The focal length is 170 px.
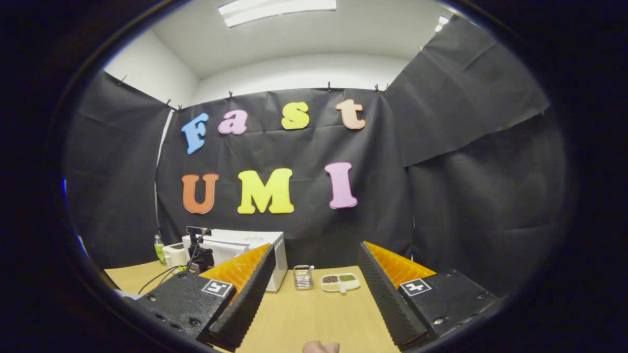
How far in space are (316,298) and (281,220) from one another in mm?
545

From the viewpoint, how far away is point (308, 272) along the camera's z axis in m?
0.554

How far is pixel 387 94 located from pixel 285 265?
1.475 meters

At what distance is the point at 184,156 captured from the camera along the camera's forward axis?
0.963 m

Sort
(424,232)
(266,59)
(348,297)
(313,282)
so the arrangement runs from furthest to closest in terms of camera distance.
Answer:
(266,59)
(424,232)
(313,282)
(348,297)

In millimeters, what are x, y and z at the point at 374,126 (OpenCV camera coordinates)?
(414, -389, 1055)

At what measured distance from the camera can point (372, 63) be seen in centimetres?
160.9

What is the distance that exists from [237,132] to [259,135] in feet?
0.544

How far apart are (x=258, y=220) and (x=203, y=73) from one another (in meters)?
2.522

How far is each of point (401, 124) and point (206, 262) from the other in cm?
128.1

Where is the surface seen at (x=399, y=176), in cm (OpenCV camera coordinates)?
(54.2, -0.4, 97.7)

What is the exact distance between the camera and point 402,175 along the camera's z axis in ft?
3.201

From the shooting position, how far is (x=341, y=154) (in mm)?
1024

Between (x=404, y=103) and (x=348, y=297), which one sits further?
(x=404, y=103)

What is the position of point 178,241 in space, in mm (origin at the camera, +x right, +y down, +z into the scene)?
(-966, 526, 819)

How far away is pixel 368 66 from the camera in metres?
1.585

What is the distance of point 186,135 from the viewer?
3.262 feet

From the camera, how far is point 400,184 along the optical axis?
964 mm

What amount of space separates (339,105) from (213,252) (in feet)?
4.024

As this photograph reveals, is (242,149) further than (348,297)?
Yes

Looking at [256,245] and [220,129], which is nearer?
[256,245]

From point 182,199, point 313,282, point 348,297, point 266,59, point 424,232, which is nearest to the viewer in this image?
point 348,297

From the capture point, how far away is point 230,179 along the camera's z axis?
38.32 inches
